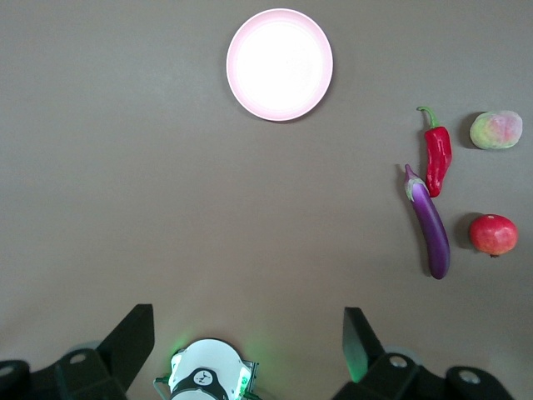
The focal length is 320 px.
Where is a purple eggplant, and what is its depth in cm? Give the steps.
Pixel: (417, 192)
Endpoints: (413, 172), (445, 275)
Apparent span = sqrt((445 - 413)^2 + (275 - 172)^2) = 108 px
Actual span ≈ 22.5 cm
Distance = focal length * actual span / apparent span = 320 * 22.5 / 108 = 66.7 cm
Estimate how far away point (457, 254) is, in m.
0.677
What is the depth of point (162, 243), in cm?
70.5
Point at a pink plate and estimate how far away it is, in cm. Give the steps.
Pixel: (280, 58)
Endpoints: (226, 64), (332, 64)
Apparent span = 332 - 226 = 106 px
Actual span ≈ 19.7 cm
Distance = focal length * actual span / apparent span = 320 * 19.7 / 106 = 59.5 cm
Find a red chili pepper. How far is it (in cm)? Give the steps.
Pixel: (437, 137)
Endpoints: (432, 111), (441, 189)
Apparent span = sqrt((441 - 432)^2 + (189 - 111)^2) = 79 px
Actual span ≈ 15.0 cm
Distance = focal length * actual span / apparent span = 320 * 15.0 / 79 = 60.8 cm
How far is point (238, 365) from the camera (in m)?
0.738
